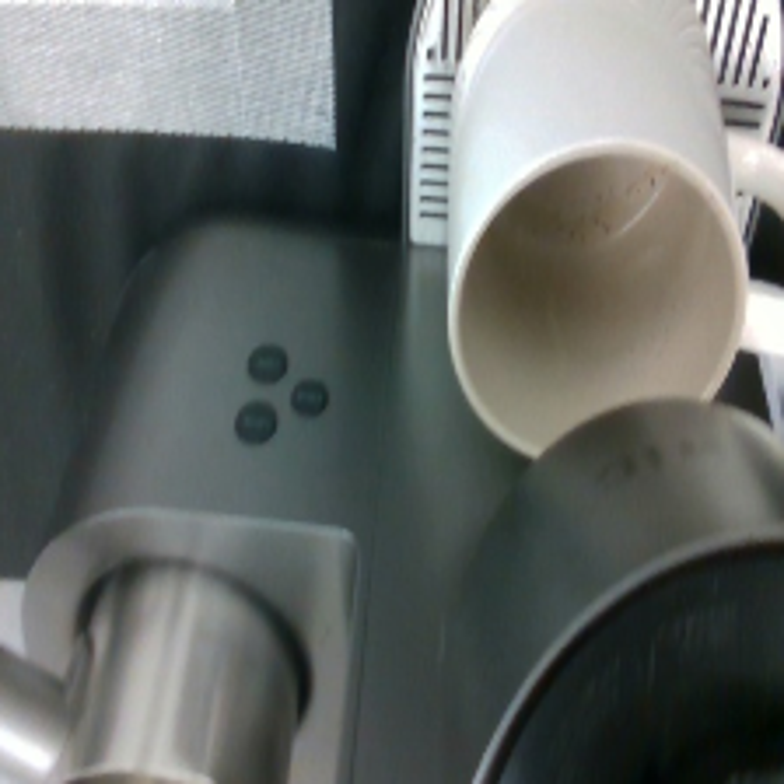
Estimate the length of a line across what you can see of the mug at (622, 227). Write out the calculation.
Real size: about 9.0 cm
Edge pixels: (449, 227), (736, 227)
Apparent size = 736 - 449 = 287 px
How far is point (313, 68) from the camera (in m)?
0.38
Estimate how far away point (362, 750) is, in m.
0.26
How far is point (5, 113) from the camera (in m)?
0.40
